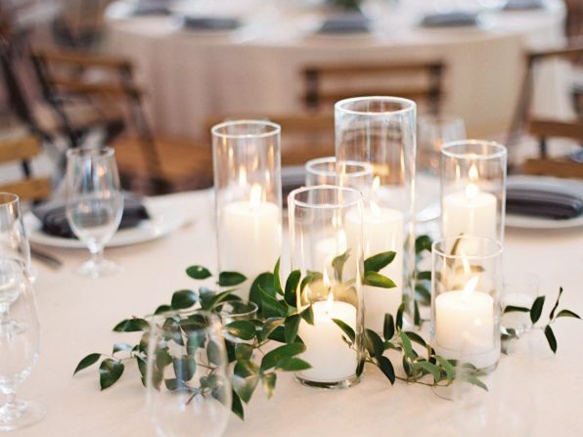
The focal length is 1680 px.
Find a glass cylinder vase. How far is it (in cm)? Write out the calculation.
Position in the image: (385, 193)
Edges: (376, 97), (381, 329)
Span in the image = sqrt((381 - 376)**2 + (329 - 97)**2) = 232 px
Physical span ~ 28.0 cm
Distance = focal length * physical span / span in the image = 1680 * 28.0 / 232 = 202.8 cm
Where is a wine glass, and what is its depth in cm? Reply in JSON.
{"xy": [189, 399], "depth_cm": 159.6}
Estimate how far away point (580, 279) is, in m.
2.233
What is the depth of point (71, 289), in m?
2.236
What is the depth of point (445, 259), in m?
1.892
